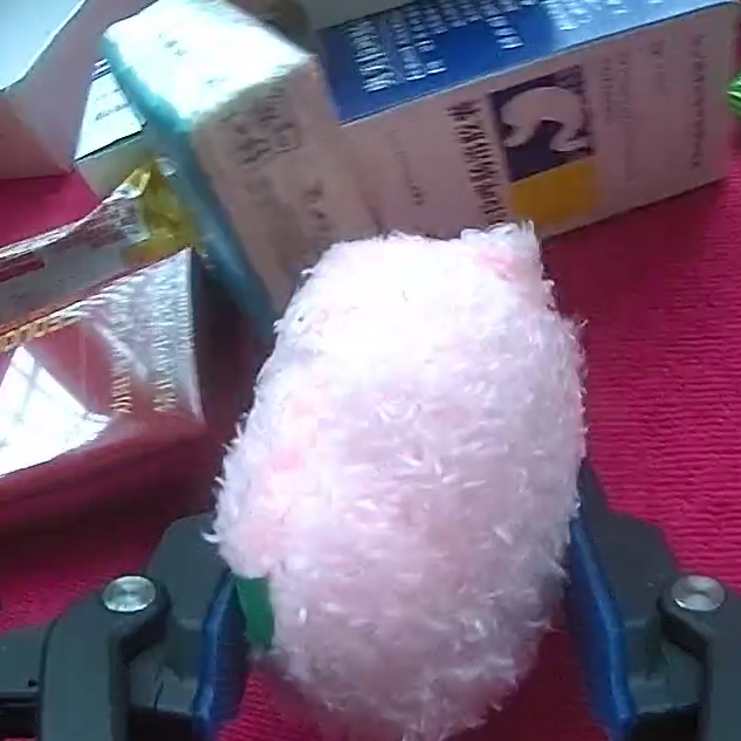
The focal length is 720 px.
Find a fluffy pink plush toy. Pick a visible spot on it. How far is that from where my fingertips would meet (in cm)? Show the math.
Where the fingertips would meet: pixel (418, 469), depth ≈ 12.9 cm
Fluffy pink plush toy: pixel (398, 487), depth ≈ 7.9 cm
Forward = object depth − fingertip depth = 7.9 − 12.9 = -5.0 cm
Right of the fingertips ≈ -0.3 cm
Down from the fingertips ≈ -1.2 cm
Total distance = √(forward² + right² + down²) = √((-5.0)² + (-0.3)² + (-1.2)²) = 5.2 cm
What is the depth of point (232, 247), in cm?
11.9
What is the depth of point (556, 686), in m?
0.107
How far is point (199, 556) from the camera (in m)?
0.087
